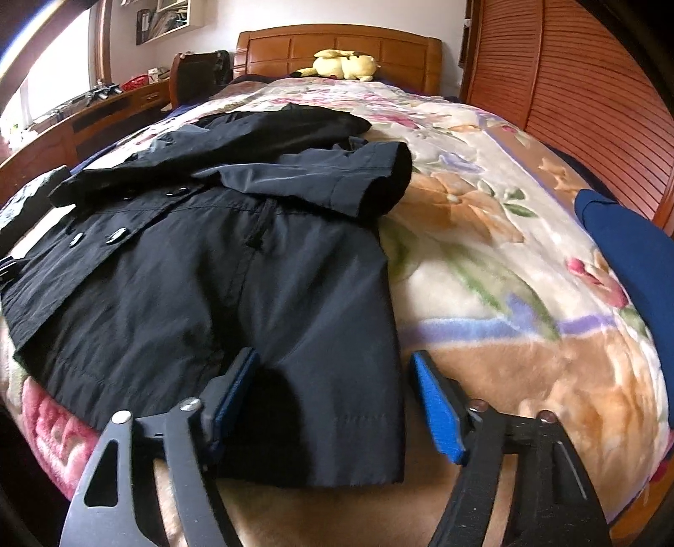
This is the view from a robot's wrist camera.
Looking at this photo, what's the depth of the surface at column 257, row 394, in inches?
Approximately 3.9 inches
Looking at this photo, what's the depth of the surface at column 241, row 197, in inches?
Approximately 7.9 inches
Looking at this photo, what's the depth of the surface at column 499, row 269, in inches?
Approximately 6.7 inches
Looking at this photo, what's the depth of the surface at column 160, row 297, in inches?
Approximately 4.8 inches
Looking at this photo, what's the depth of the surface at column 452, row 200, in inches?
Approximately 9.8 inches
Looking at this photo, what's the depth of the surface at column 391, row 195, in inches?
Approximately 7.1 inches
